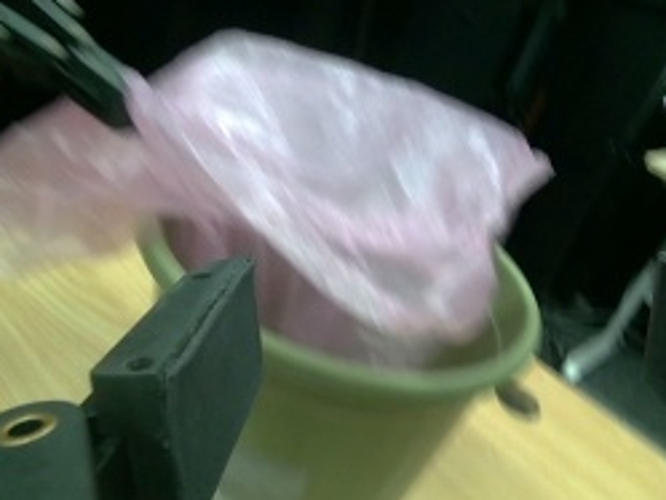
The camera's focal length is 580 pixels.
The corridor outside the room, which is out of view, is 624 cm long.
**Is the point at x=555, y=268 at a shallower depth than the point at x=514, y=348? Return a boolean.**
false

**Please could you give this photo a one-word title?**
Bin

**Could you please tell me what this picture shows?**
A blurry close-up shows dark gripper jaws beside a green bin on a wooden surface, with a thin pink plastic bag or liner in and over its opening.

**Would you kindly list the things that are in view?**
A green bin, a pink plastic bag or liner, dark gripper jaws and a light wooden surface.

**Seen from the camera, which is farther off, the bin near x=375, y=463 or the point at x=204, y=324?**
the bin near x=375, y=463

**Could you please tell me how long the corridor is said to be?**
624 cm

